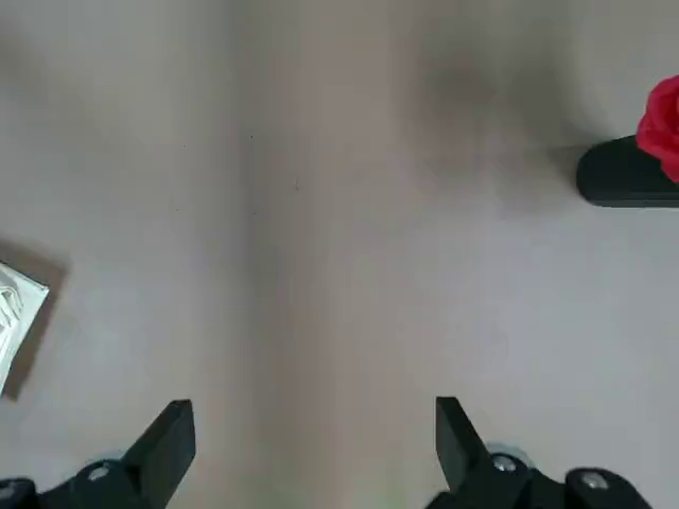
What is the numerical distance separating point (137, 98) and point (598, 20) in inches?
26.23

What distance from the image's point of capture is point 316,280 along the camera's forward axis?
0.626m

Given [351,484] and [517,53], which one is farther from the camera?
[351,484]

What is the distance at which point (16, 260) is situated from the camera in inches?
24.83

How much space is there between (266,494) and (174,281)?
38.1 centimetres

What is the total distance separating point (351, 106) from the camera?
59.2 centimetres

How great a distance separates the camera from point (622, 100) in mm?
584

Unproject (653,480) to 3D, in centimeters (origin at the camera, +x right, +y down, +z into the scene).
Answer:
(49.9, 36.0, 65.5)

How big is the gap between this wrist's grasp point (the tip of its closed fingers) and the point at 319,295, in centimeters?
47.3

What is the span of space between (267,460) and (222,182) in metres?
0.449

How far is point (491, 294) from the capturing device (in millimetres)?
623

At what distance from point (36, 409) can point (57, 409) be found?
0.113ft

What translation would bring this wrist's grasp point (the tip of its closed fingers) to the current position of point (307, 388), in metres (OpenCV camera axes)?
(-0.045, 0.155, 0.492)

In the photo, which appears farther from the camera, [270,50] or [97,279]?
[97,279]

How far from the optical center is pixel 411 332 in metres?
0.633

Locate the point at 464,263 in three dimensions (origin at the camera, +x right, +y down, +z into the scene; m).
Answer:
(0.185, 0.011, 0.618)

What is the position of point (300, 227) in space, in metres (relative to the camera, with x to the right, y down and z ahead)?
(-0.060, -0.043, 0.616)

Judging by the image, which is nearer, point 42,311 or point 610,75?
point 610,75

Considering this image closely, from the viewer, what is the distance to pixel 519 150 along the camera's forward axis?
0.595m

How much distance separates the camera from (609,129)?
0.589 metres

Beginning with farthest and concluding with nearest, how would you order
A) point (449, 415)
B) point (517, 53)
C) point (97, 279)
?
point (97, 279) → point (517, 53) → point (449, 415)

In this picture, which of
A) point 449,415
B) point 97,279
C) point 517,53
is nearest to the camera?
point 449,415

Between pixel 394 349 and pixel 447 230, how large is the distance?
0.654 ft

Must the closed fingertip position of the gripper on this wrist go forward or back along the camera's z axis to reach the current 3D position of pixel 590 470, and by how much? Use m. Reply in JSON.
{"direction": "back", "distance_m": 0.060}

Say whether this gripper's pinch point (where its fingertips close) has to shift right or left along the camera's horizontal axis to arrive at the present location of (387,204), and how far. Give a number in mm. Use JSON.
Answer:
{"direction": "right", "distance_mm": 78}

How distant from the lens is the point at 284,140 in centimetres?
60.0

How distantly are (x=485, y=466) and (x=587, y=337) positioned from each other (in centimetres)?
63.7
